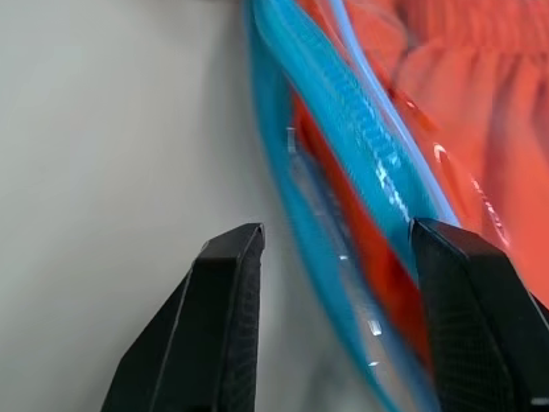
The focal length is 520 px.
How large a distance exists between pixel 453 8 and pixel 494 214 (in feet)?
0.29

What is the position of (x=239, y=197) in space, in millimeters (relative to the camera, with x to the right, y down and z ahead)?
(-10, -2, 155)

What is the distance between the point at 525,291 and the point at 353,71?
65 millimetres

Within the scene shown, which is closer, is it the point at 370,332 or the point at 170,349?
the point at 170,349

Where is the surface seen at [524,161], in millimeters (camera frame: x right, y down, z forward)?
(75, -13, 151)

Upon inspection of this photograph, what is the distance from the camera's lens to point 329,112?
0.11 meters

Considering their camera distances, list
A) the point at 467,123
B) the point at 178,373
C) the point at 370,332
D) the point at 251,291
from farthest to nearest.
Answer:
the point at 467,123 → the point at 370,332 → the point at 251,291 → the point at 178,373

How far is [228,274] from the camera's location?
76 millimetres

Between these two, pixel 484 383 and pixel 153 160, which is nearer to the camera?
pixel 484 383

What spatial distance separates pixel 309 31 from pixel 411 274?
61mm

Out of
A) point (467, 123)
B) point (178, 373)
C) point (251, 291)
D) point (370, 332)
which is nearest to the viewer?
point (178, 373)

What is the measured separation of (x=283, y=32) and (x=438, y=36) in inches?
3.00

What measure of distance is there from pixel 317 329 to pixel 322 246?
2.3 cm

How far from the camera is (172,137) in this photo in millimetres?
165

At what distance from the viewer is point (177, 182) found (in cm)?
15.6

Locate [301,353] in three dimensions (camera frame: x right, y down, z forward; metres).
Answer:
(0.007, 0.037, 0.131)

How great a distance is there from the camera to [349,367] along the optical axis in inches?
5.13

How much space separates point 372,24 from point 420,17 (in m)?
0.02

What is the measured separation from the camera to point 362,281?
11.7cm

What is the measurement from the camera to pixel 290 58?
12.0cm

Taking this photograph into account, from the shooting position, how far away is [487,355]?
0.206 feet

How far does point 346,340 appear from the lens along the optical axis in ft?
0.42

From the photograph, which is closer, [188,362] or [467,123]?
[188,362]
